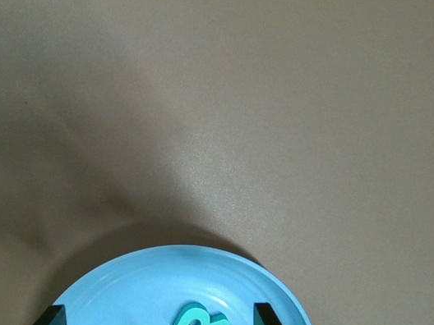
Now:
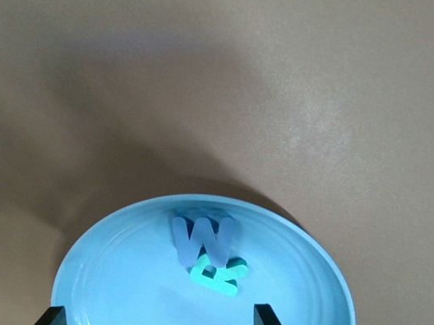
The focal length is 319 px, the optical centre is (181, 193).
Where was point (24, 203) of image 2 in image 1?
[15, 238]
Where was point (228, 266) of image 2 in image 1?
[211, 320]
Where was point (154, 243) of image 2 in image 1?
[146, 292]
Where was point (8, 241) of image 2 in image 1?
out of view
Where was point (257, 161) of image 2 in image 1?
[249, 225]
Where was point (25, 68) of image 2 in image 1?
[55, 110]
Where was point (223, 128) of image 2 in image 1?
[225, 193]
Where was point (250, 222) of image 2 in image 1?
[238, 279]
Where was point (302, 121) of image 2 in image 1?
[288, 197]
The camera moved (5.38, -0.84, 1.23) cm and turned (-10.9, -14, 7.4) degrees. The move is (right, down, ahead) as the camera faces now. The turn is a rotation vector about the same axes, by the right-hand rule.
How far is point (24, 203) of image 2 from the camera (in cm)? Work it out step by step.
Match in image 1: (15, 238)
Lens distortion: small
With the camera's turn undone = (15, 238) rotated by (10.9, 14, -7.4) degrees = (108, 190)
Shift in x = 108 - 24 = 84 px
Pixels from centre = 108 - 181 = -73 px
Depth = (focal length * move right - pixels from centre * move ahead) / shift = (319 * 5.38 - (-73) * 1.23) / 84 = (1716.22 - (-89.79)) / 84 = 1806.01 / 84 = 21.5 cm
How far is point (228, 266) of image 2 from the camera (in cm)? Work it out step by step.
Match in image 1: (211, 320)
Lens distortion: small
With the camera's turn undone = (211, 320) rotated by (10.9, 14, -7.4) degrees = (302, 249)
Shift in x = 302 - 228 = 74 px
Pixels from centre = 302 - 181 = 121 px
Depth = (focal length * move right - pixels from centre * move ahead) / shift = (319 * 5.38 - 121 * 1.23) / 74 = (1716.22 - 148.83) / 74 = 1567.39 / 74 = 21.2 cm
